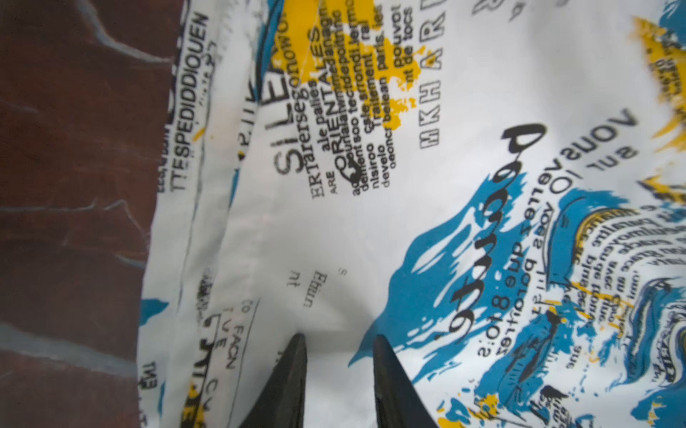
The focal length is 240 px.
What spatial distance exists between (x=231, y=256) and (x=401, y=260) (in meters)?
0.07

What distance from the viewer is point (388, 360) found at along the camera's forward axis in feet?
0.25

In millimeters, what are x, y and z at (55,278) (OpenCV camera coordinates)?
(-90, 19, 76)

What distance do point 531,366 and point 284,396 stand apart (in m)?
0.13

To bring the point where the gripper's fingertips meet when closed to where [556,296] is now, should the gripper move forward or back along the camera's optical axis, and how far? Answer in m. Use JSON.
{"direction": "forward", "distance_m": 0.019}

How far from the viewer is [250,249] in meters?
0.09

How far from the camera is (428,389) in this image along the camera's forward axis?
0.11 meters

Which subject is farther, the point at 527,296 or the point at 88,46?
the point at 527,296

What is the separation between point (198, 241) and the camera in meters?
0.08

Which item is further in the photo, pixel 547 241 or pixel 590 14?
pixel 547 241

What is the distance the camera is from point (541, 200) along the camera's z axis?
3.87 inches

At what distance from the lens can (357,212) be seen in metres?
0.09

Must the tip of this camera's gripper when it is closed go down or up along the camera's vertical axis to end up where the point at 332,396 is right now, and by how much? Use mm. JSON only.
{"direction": "down", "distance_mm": 23}

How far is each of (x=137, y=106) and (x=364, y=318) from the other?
106mm

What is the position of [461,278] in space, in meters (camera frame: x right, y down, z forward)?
(0.051, 0.026, 0.102)

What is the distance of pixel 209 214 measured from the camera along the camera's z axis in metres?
0.08

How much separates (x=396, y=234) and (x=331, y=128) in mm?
44

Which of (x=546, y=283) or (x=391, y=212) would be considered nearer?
(x=391, y=212)

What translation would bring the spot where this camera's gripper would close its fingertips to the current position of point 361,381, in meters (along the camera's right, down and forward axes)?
(0.009, 0.018, 0.011)

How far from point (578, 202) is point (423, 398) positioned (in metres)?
0.10

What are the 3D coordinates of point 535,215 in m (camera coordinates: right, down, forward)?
(0.081, 0.001, 0.100)

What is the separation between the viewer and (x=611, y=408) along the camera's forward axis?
0.425ft

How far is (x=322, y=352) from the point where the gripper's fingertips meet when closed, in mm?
10

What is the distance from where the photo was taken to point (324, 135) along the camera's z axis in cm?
8.0

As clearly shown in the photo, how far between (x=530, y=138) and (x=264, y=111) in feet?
0.31
